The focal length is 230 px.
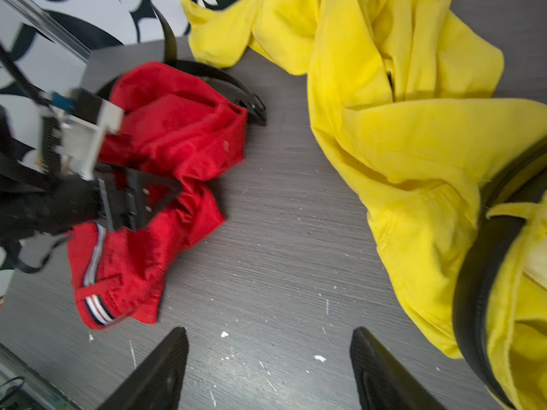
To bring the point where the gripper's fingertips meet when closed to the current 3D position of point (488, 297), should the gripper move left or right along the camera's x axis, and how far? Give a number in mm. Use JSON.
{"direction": "right", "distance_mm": 173}

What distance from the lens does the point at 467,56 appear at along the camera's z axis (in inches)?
10.69

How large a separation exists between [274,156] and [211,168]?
0.339ft

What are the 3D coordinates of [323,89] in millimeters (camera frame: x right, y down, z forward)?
(70, -150, 321)

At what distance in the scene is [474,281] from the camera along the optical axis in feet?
0.645

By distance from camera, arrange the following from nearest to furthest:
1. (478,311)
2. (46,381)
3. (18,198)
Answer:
(478,311) → (18,198) → (46,381)

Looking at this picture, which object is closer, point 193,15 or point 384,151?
point 384,151

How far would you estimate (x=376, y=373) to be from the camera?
7.9cm

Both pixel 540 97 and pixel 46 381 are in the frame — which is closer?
pixel 540 97

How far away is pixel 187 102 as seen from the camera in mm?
326

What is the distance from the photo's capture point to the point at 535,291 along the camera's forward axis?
0.216 metres

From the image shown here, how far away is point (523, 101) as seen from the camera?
0.225 meters

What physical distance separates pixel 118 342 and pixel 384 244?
0.464 m

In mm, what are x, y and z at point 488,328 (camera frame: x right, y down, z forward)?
(171, 92, 181)

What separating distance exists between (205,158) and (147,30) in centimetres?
46.1

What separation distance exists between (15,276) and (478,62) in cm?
98.1

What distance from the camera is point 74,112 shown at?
0.244 metres

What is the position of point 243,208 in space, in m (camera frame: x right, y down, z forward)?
(-0.048, 0.006, 0.373)

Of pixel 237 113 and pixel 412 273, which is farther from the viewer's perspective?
pixel 237 113

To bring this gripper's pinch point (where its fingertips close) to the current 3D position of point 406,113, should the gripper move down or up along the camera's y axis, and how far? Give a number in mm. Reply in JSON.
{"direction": "up", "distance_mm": 140}

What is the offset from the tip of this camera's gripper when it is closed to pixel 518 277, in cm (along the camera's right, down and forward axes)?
(18.7, 0.1, 8.1)

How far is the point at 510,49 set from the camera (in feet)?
0.933

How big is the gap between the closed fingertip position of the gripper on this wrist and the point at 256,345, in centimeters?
25.7

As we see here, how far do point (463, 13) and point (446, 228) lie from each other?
294 millimetres

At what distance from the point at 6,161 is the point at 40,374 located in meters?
0.501

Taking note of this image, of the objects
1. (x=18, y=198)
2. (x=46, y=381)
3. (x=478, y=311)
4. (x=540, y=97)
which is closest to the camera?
(x=478, y=311)

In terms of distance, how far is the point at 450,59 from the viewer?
27.6cm
